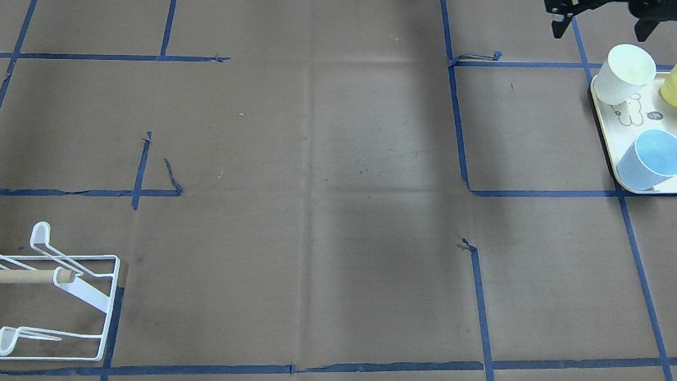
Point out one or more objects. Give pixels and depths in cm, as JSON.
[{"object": "white plastic cup", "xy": [625, 69], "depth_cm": 94.3}, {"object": "white wire cup rack", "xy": [40, 322], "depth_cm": 74.8}]
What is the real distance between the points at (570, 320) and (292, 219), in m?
0.408
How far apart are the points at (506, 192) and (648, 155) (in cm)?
22.8
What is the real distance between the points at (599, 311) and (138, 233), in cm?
65.4
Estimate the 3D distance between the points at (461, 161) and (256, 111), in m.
0.334
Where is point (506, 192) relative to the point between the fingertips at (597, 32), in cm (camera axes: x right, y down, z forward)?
-3.2, 21.1, 25.1
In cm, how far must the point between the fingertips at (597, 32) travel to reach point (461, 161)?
33.7
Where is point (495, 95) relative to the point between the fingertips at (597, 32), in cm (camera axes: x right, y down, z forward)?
-2.8, 6.1, 33.4
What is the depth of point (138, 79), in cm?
93.8
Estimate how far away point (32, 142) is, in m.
0.872
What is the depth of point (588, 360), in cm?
75.8
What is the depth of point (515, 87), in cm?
96.6
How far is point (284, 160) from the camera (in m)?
0.876
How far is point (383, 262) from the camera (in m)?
0.807
